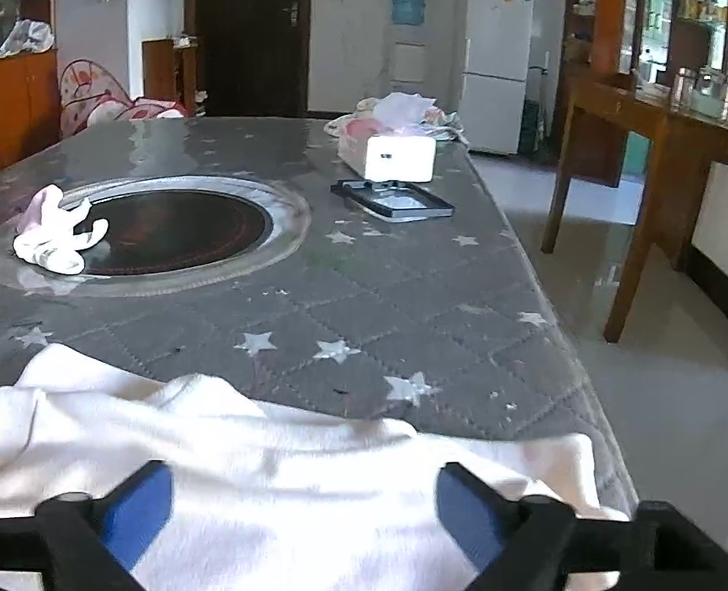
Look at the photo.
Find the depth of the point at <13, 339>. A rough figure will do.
Close to 290mm.

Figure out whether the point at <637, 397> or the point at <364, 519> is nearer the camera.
Pretty sure it's the point at <364, 519>.

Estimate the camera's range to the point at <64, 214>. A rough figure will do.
It's about 409mm away.

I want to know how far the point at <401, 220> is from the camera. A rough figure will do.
Close to 516mm.

